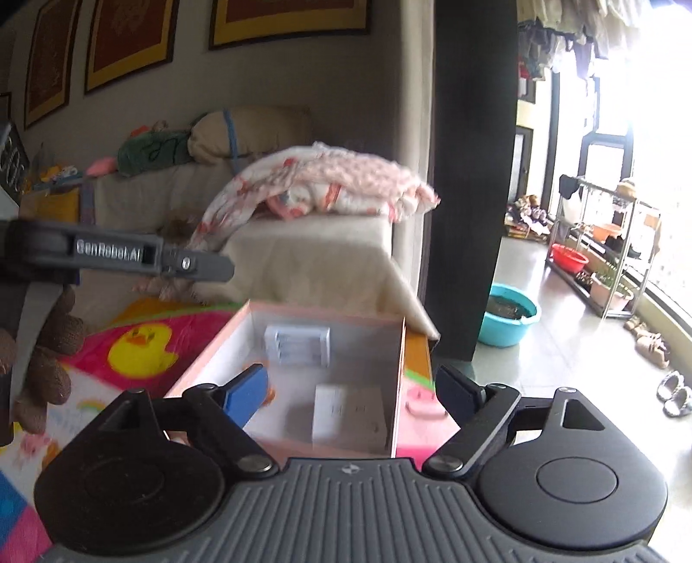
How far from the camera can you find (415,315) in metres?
0.470

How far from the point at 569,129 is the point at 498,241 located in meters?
2.631

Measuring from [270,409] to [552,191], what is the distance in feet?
11.990

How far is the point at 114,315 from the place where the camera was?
613 millimetres

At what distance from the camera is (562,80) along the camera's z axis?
2236 mm

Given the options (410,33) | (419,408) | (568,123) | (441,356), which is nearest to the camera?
(419,408)

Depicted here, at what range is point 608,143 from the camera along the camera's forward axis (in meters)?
1.745

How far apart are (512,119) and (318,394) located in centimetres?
94.5

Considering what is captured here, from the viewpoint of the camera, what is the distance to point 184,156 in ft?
3.308

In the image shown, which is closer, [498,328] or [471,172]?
[471,172]

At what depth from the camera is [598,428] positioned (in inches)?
2.36

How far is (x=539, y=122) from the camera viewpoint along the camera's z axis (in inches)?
106.60

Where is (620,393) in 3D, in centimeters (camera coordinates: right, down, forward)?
(118.7, 43.9, 99.8)

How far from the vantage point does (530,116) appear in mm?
2700

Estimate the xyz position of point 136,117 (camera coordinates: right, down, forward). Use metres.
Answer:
(-1.035, -0.846, 1.131)

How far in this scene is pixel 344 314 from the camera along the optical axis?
1.237ft

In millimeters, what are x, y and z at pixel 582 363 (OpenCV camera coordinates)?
(1085, 329, 1200)

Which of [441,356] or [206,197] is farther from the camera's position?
[441,356]

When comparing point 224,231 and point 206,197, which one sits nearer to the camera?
point 224,231

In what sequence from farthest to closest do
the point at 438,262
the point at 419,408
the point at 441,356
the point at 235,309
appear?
the point at 441,356 > the point at 438,262 > the point at 235,309 > the point at 419,408

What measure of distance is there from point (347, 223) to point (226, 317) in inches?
9.42

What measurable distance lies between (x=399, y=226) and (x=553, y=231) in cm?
221.0

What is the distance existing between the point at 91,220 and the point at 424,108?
1486 millimetres
